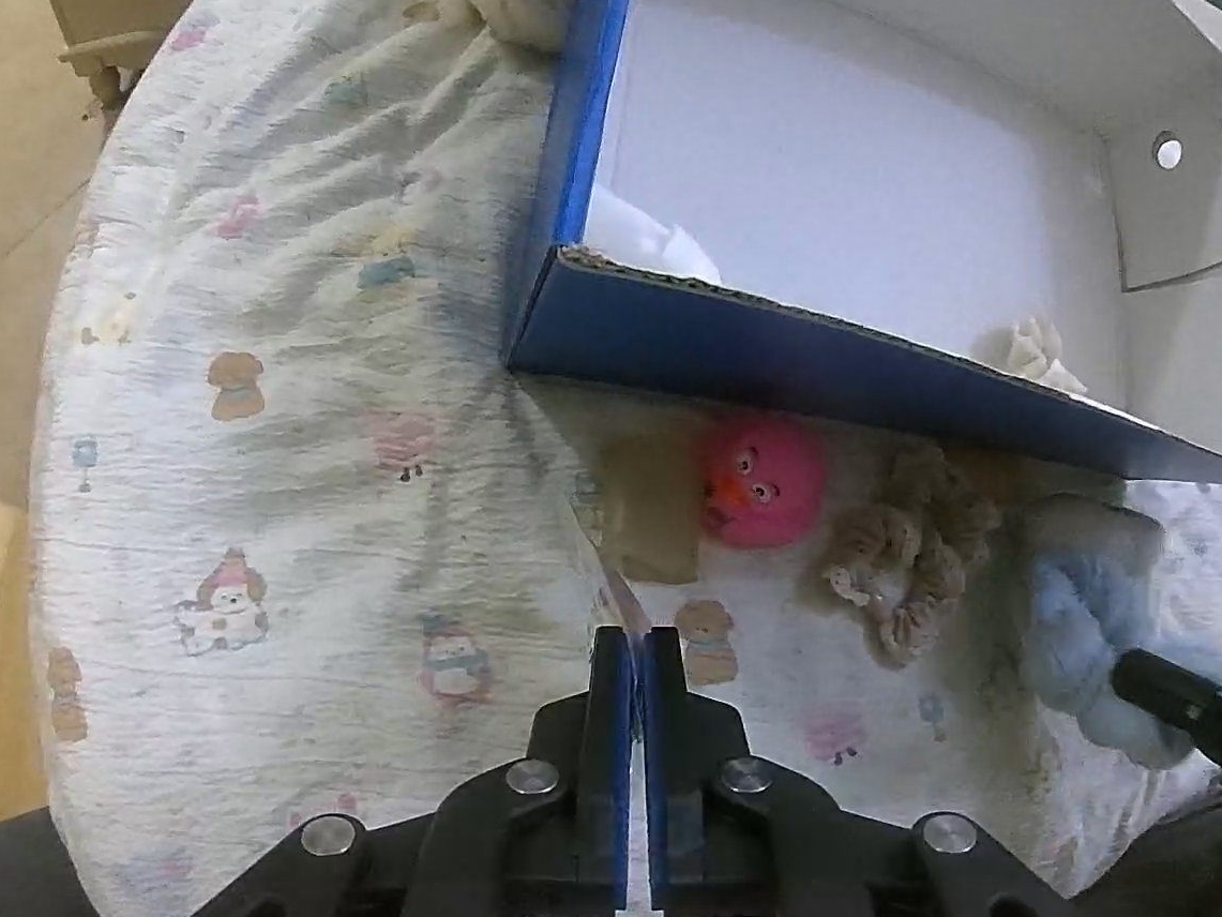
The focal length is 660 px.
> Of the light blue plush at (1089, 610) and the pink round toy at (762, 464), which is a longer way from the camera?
the light blue plush
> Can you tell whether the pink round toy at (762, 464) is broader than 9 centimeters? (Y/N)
N
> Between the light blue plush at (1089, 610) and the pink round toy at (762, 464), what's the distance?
172 millimeters
